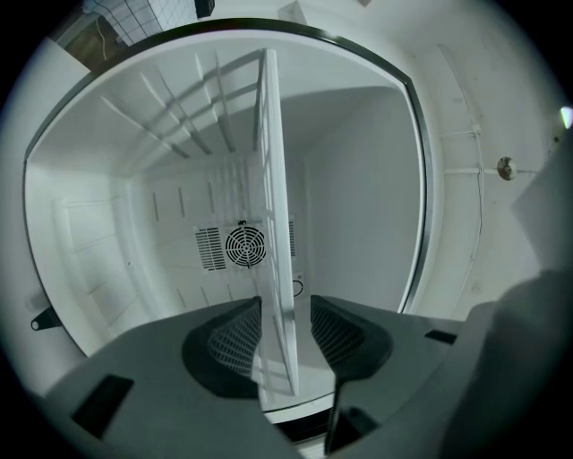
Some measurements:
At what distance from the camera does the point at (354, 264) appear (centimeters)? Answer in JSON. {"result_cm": 17.1}
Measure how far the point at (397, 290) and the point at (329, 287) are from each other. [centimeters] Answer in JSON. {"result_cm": 14.5}
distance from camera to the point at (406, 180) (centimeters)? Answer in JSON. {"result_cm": 8.9}
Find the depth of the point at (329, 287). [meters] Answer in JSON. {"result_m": 0.240}
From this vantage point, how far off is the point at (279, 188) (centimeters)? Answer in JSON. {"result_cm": 6.8}
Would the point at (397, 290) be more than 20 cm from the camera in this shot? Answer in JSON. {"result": false}
